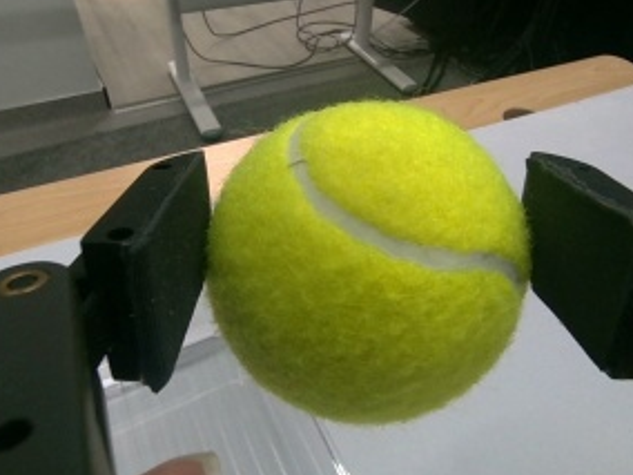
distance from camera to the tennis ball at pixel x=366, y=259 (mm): 66
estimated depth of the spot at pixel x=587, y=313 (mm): 83
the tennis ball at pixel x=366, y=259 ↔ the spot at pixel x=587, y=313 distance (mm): 45
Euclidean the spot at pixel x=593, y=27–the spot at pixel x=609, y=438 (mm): 1483
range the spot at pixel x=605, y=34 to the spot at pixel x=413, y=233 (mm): 1638
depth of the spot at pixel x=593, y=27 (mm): 1373
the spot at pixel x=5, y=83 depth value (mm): 1590
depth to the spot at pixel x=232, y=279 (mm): 79
